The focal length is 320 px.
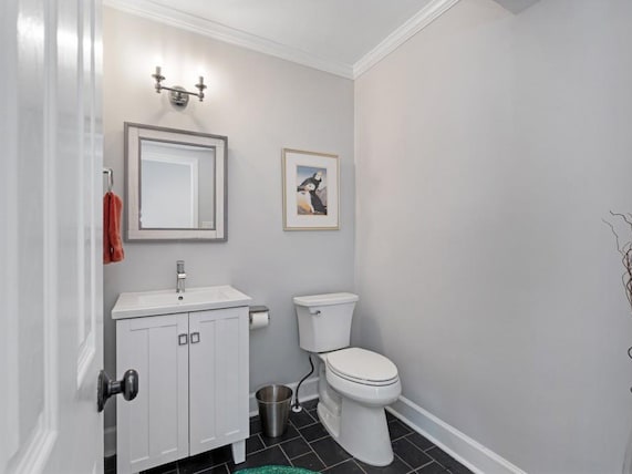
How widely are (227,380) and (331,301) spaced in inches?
33.5

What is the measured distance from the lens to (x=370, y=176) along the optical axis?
251 centimetres

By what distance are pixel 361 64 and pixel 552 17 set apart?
55.6 inches

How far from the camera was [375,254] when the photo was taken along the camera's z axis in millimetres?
2454

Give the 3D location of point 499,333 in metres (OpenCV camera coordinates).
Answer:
(0.93, 0.49, 1.59)

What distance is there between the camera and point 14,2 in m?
0.28

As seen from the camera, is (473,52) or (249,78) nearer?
(473,52)

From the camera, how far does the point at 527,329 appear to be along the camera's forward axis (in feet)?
4.85

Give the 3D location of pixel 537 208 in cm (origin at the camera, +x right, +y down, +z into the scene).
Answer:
(101, -13, 143)

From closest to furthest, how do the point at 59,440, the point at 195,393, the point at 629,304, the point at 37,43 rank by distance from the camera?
the point at 37,43, the point at 59,440, the point at 629,304, the point at 195,393

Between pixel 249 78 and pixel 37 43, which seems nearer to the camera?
pixel 37 43

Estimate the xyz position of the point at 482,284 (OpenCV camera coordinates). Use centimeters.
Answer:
(88, 25, 168)

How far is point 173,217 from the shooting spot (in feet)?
6.63

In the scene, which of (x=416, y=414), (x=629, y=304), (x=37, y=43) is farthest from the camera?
(x=416, y=414)

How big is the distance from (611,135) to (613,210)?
288 millimetres

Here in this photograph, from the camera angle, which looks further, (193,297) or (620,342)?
(193,297)

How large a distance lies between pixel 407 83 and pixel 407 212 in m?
0.87

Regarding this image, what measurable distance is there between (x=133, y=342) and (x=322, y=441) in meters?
1.25

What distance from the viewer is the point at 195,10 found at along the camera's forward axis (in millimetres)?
1977

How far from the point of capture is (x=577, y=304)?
4.27ft

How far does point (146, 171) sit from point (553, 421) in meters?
2.47

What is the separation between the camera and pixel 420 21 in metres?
2.01

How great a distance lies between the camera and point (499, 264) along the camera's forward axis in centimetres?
159
